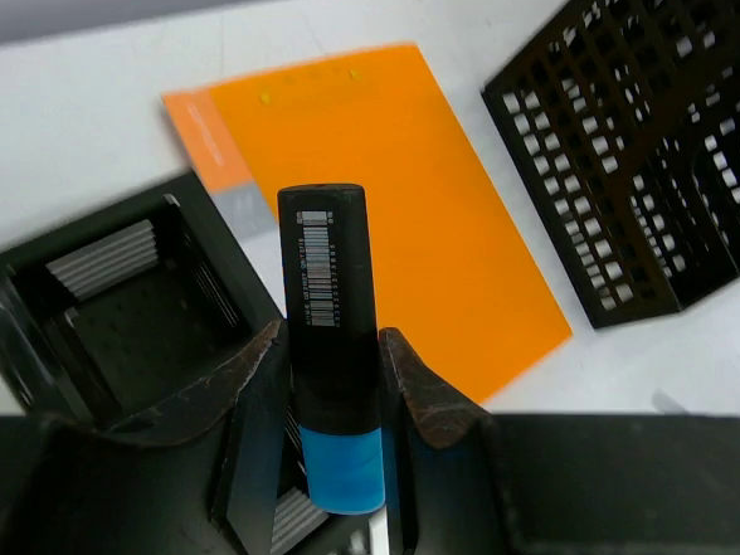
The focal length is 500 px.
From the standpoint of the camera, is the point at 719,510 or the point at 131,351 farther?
the point at 131,351

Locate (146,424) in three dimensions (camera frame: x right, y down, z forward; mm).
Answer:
(-34, 23, 74)

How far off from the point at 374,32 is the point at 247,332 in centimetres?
34.8

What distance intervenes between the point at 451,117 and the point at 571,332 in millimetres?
228

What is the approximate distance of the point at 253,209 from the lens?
367mm

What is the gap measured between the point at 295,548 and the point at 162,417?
16.6 cm

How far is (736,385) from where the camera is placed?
0.515m

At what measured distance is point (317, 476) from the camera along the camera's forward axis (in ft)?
0.510

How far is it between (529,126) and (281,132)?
0.228 m

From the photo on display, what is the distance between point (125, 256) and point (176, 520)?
220 millimetres

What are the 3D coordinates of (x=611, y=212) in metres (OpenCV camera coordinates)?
(0.200, -0.054, 0.415)

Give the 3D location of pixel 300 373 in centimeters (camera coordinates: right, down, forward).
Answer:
(-2.1, 2.8, 14.6)

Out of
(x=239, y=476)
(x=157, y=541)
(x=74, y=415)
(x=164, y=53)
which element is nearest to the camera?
(x=157, y=541)

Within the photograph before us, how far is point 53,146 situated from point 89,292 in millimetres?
137

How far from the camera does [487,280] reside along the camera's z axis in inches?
17.12

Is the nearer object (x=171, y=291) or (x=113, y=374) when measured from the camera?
(x=113, y=374)

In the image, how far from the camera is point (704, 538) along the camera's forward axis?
3.0 cm

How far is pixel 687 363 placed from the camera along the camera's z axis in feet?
1.635

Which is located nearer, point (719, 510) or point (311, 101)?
point (719, 510)

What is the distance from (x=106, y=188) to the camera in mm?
343

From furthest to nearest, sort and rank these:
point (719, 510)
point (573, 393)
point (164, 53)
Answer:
point (573, 393), point (164, 53), point (719, 510)

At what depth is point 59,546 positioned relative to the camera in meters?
0.043

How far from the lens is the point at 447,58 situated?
1.592 feet
